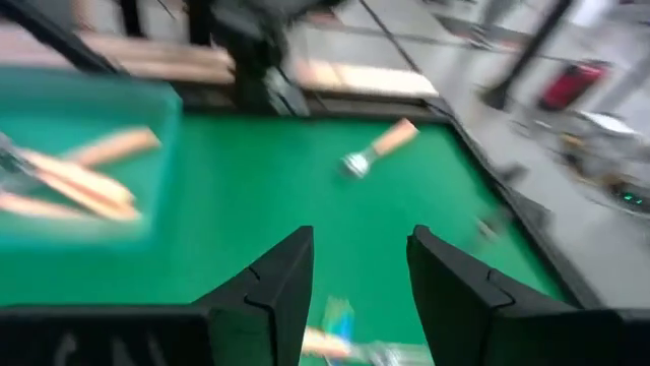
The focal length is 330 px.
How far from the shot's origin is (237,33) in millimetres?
398

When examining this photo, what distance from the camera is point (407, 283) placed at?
37.9 cm

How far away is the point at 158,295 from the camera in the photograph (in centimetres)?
29.7

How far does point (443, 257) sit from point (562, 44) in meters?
4.926

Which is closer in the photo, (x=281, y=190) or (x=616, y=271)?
(x=281, y=190)

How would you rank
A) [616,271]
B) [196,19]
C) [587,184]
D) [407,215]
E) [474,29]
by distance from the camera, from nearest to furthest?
1. [407,215]
2. [196,19]
3. [616,271]
4. [587,184]
5. [474,29]

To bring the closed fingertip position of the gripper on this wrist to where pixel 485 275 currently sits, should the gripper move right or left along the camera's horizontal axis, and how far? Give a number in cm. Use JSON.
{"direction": "right", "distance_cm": 2.4}

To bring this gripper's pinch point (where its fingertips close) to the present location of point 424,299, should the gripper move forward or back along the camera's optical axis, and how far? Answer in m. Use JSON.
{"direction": "back", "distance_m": 0.021}

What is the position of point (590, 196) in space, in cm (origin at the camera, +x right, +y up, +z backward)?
(177.1, -8.2, -220.8)

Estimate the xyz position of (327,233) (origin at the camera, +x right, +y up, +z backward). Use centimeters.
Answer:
(-0.2, -5.8, -39.3)

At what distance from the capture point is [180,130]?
43.4 cm

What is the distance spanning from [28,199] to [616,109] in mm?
4010

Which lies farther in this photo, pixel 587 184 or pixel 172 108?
pixel 587 184

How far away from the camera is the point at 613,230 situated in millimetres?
2014

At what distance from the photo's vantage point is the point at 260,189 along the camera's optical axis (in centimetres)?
40.7

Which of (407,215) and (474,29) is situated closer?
(407,215)

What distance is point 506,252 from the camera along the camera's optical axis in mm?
457

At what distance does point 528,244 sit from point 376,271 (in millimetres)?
258

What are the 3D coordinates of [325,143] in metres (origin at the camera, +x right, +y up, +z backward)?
(-0.006, 0.061, -0.498)

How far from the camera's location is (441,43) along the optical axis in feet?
10.832

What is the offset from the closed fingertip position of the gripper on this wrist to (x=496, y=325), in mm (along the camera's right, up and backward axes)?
(19, -6, 52)

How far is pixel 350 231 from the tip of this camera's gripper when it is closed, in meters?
0.299

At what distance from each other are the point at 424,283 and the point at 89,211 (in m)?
0.349

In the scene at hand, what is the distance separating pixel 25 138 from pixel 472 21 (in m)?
4.446

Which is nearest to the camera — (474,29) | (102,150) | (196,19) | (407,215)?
(102,150)

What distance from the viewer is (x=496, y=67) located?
331.7 centimetres

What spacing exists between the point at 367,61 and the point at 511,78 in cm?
112.7
